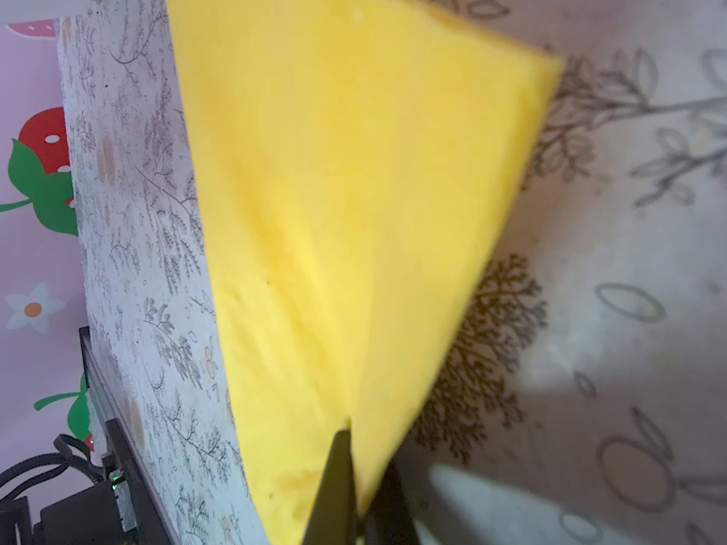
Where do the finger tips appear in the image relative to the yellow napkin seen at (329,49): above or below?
In the image, the finger tips are below the yellow napkin seen at (329,49).

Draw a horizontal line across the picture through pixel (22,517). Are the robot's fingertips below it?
No.

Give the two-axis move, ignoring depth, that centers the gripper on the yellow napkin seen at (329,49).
You'd go 0.4 centimeters left and 8.0 centimeters up.

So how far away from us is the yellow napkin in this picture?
About 7.0 centimeters from the camera.

